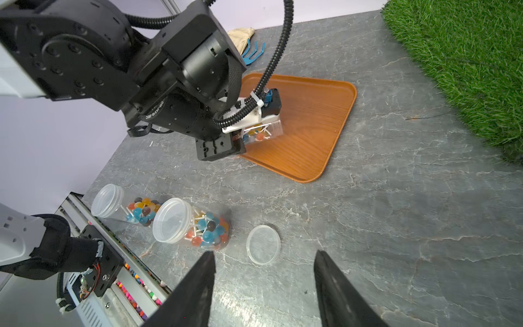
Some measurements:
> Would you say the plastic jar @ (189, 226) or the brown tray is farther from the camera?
brown tray
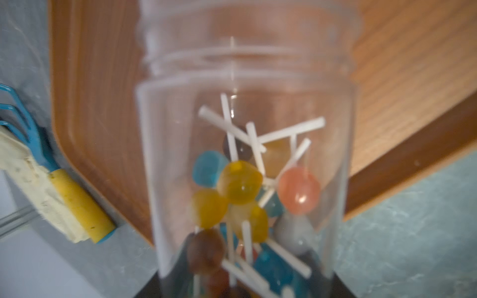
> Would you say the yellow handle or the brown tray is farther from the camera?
yellow handle
